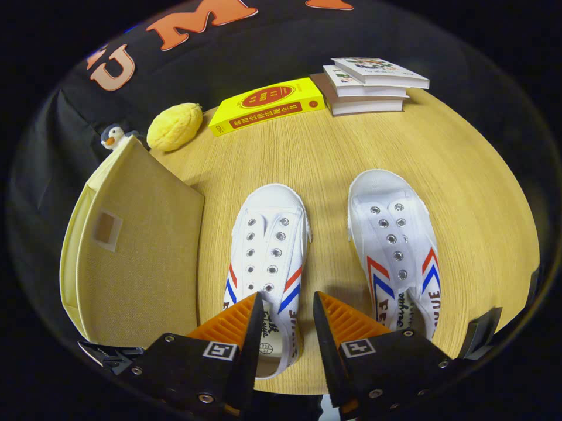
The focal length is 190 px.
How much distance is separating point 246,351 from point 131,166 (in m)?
0.232

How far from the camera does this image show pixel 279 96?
372mm

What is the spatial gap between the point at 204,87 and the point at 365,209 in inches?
29.25

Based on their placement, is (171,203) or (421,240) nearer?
(421,240)

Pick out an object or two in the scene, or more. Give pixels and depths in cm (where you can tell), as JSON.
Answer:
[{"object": "yellow book", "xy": [267, 105], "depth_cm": 35.8}, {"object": "wooden table", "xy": [325, 152], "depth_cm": 28.8}, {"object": "yellow plush ball", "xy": [175, 126], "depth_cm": 38.9}, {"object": "pale yellow fabric storage box", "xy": [138, 245], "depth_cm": 16.1}, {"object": "small penguin toy", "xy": [112, 138]}]

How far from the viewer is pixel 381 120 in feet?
0.972

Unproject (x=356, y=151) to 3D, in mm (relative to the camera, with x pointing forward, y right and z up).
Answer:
(272, 116, 107)

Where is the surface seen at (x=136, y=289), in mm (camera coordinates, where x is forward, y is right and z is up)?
(137, -147, -88)

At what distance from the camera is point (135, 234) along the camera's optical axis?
0.529ft

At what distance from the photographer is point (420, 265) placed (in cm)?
12.5

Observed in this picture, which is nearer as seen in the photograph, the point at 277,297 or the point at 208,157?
the point at 277,297

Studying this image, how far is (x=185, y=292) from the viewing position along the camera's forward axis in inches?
8.12

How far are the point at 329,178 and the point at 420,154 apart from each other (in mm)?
164

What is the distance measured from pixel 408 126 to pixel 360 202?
26.0cm

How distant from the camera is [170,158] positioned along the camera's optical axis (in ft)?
1.496

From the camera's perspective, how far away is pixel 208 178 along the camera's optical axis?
0.345m

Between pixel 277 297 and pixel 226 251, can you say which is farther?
pixel 226 251

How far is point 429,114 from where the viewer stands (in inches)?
10.77
